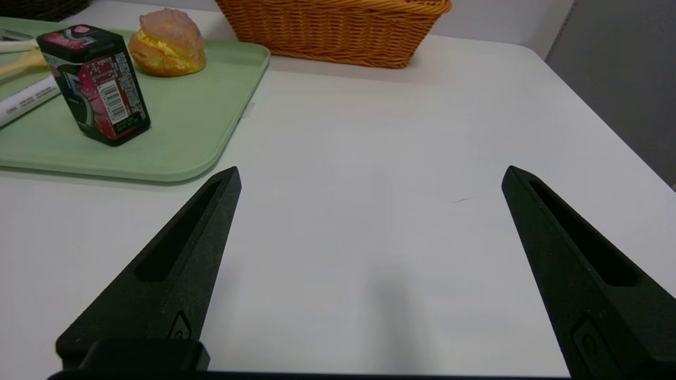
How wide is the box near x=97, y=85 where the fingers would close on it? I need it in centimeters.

5.7 cm.

